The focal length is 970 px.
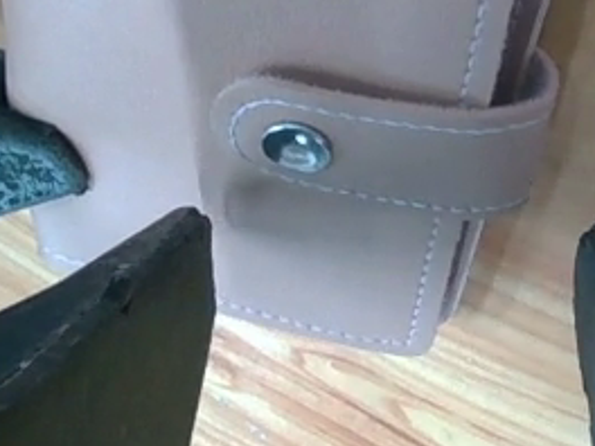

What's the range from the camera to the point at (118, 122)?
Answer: It's 15.0 cm away.
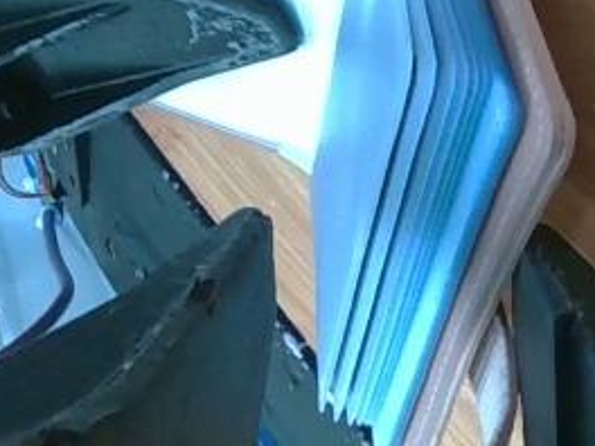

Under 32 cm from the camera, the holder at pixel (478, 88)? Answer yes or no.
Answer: yes
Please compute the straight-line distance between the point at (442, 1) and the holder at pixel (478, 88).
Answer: The distance is about 1.6 cm.
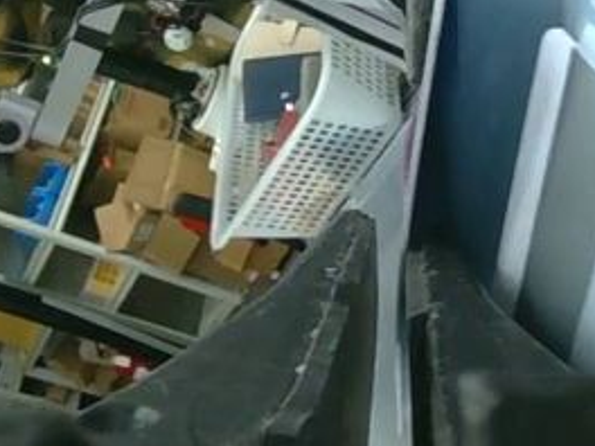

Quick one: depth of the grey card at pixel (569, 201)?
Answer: It's 11.0 cm away.
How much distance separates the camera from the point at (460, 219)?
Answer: That's 13.4 cm.
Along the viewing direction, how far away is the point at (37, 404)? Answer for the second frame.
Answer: Looks like 8.7 cm.
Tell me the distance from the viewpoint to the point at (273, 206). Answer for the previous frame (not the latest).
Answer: Somewhere near 28.6 cm.
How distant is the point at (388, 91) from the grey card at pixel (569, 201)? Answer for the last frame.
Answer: Just about 83.2 cm.
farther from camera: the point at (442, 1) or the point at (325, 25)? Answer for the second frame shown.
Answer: Looks like the point at (325, 25).
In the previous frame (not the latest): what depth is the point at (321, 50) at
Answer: I'd estimate 20.8 cm.
